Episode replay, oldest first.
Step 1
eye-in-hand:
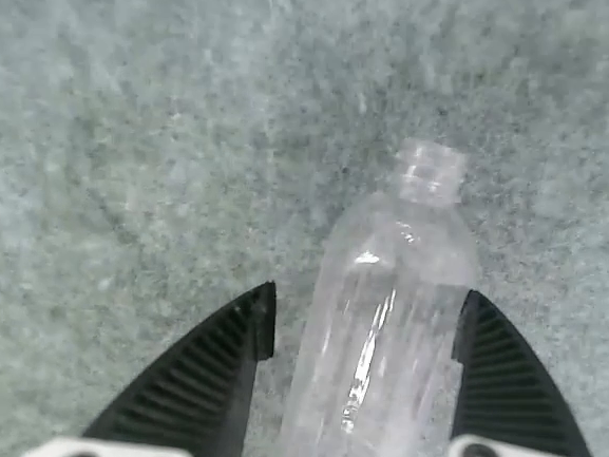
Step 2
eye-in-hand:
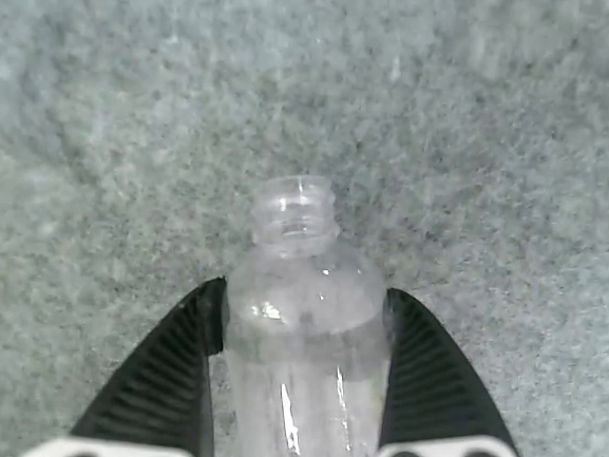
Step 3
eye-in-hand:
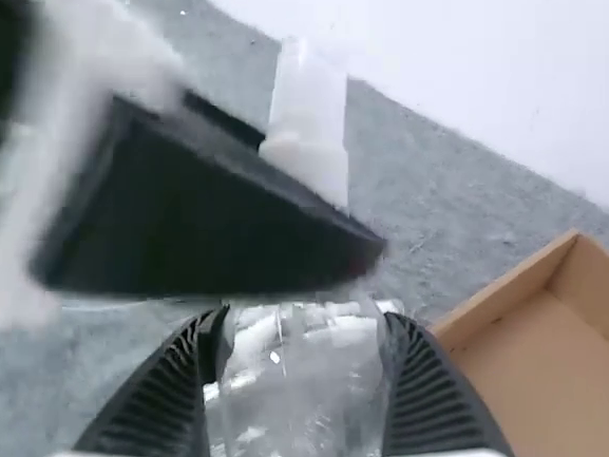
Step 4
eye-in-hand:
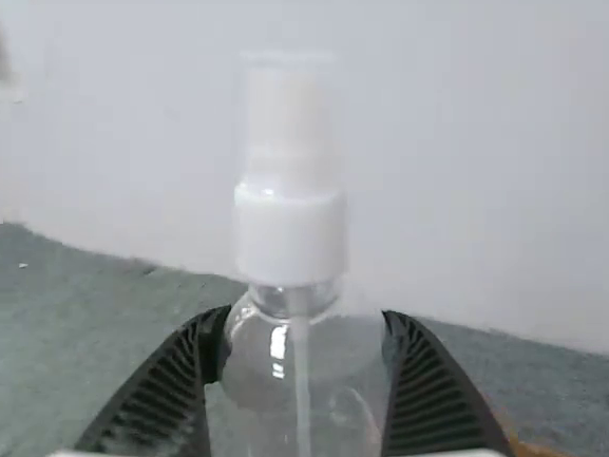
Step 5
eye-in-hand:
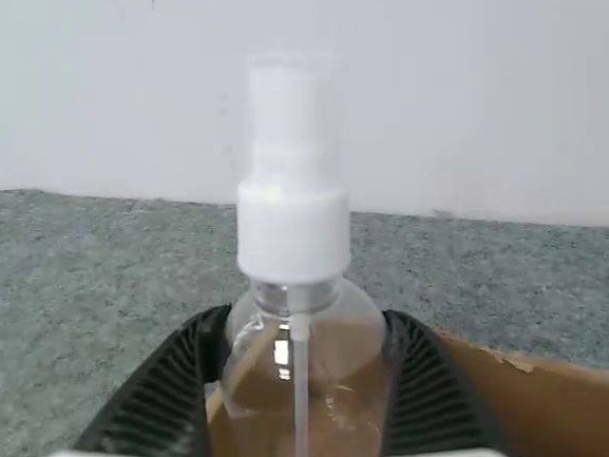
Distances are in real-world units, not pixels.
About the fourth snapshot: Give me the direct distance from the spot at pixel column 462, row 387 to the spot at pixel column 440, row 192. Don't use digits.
Seventeen inches
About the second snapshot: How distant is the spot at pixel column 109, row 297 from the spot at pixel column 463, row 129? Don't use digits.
Four inches
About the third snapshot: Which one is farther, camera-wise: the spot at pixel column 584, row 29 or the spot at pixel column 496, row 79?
The spot at pixel column 496, row 79
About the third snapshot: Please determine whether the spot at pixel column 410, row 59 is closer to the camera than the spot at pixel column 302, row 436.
No
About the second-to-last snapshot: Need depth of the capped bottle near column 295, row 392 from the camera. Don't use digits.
Four inches
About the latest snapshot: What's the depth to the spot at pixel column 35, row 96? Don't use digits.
Eighteen inches
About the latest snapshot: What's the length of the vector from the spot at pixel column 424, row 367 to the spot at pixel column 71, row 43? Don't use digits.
Seventeen inches
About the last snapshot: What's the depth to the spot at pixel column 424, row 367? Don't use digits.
Four inches
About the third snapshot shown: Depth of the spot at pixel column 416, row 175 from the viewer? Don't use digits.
Twenty inches
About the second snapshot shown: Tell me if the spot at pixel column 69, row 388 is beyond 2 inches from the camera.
Yes
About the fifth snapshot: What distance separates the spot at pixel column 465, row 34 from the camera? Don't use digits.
Thirteen inches
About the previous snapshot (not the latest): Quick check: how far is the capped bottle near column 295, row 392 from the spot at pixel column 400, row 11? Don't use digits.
Sixteen inches
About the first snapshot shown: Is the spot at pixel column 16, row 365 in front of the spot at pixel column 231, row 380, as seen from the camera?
No
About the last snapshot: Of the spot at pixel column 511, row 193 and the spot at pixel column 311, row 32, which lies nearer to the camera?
The spot at pixel column 311, row 32
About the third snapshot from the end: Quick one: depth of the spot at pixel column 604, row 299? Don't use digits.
Fourteen inches
